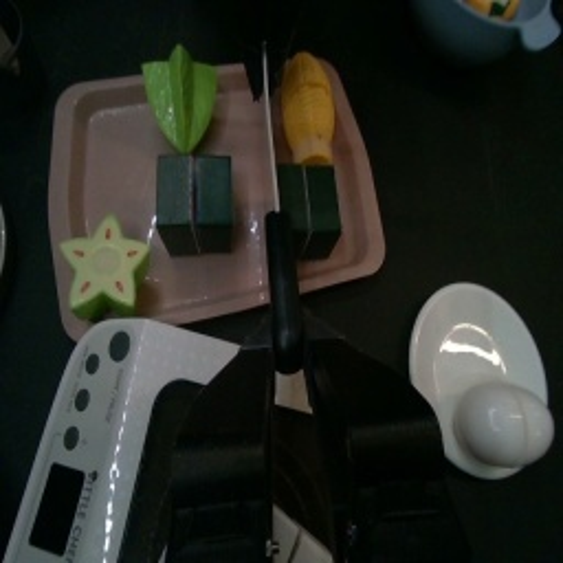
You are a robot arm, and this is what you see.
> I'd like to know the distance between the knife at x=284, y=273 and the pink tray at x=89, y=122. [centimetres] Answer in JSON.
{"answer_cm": 21.3}
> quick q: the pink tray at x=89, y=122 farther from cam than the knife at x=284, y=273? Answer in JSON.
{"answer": true}
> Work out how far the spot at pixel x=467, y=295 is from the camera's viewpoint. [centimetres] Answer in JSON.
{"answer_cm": 25.2}
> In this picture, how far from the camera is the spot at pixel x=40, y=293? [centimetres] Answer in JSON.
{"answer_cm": 22.6}
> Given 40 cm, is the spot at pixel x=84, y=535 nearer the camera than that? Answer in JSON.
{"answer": true}
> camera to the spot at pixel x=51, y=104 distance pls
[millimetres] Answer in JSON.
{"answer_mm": 268}
